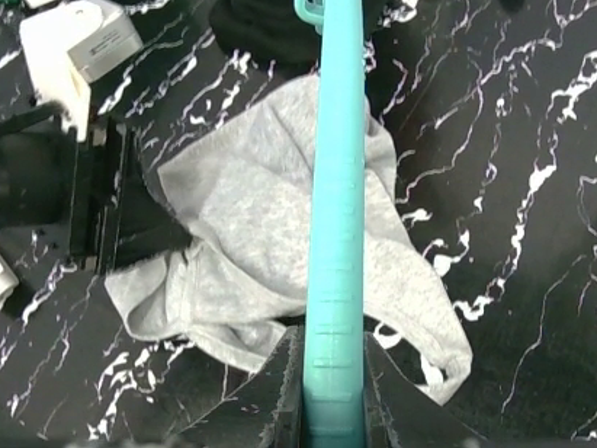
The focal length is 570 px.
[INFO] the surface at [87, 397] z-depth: 44.1 cm
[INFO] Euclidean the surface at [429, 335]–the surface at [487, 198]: 12.5 cm
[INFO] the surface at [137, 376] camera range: 44.0 cm
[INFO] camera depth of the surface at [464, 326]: 39.5 cm
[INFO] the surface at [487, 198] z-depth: 44.5 cm
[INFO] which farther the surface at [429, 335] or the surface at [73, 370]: the surface at [73, 370]
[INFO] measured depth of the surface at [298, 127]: 45.4 cm
